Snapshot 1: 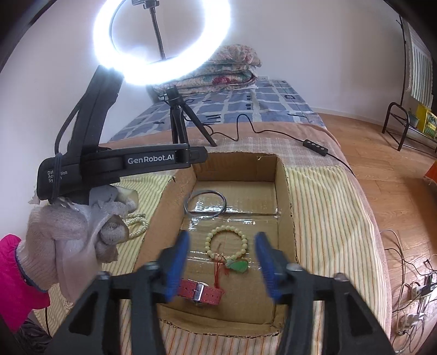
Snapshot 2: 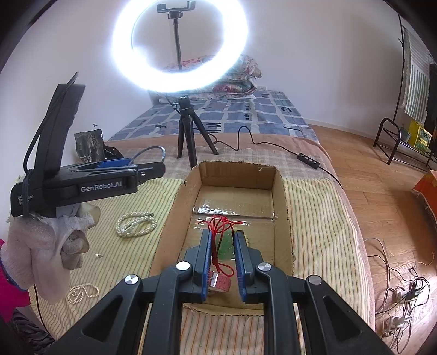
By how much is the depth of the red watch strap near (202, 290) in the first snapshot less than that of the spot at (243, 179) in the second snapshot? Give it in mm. 202 mm
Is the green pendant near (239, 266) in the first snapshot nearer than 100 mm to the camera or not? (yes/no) no
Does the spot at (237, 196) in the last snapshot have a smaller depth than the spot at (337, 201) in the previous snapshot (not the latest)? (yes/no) no
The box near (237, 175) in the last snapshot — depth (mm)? 342 mm
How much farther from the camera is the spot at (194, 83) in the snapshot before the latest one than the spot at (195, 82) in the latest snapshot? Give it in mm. 657 mm
